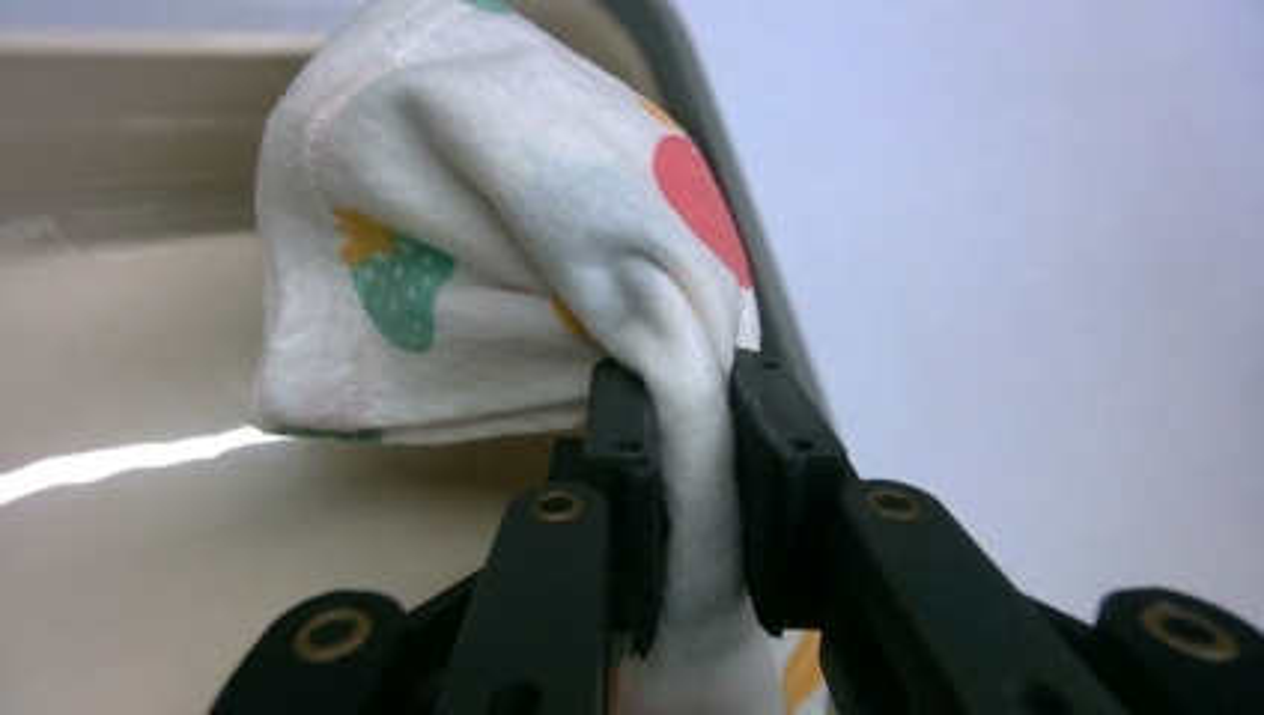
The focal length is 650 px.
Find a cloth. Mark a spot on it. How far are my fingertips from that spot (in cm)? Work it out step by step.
Where the fingertips would meet: at (687, 400), depth ≈ 11.4 cm
Cloth: at (502, 245), depth ≈ 9.4 cm
Forward = object depth − fingertip depth = 9.4 − 11.4 = -2.0 cm
Right of the fingertips ≈ -2.8 cm
Down from the fingertips ≈ -2.4 cm
Total distance = √(forward² + right² + down²) = √((-2.0)² + (-2.8)² + (-2.4)²) = 4.2 cm
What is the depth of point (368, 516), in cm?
18.4
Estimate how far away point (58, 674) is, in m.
0.154
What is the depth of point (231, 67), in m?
0.136
